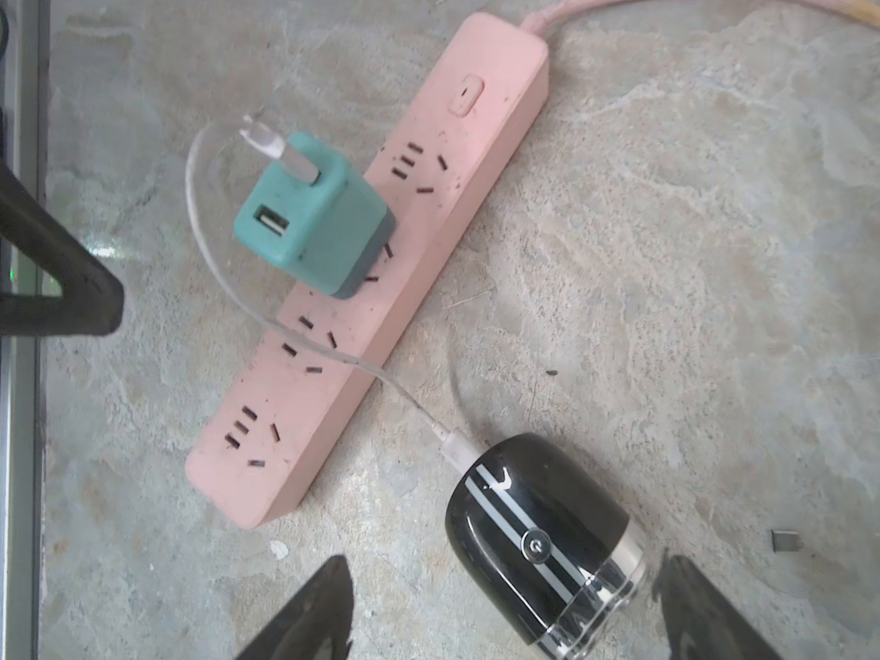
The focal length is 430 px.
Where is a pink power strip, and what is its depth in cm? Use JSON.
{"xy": [290, 404], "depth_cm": 17.9}
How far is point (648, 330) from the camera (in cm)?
18.9
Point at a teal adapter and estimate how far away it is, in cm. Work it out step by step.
Location: (320, 228)
Edge pixels: (285, 271), (352, 166)
Size in the image = √((352 - 285)² + (271 - 166)²) = 125 px
Physical size ≈ 4.0 cm
Depth = focal length · physical size / size in the image = 430 · 4.0 / 125 = 13.8 cm
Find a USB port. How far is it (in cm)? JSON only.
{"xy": [264, 215], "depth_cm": 14.4}
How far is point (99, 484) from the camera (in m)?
0.218
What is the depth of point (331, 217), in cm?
15.1
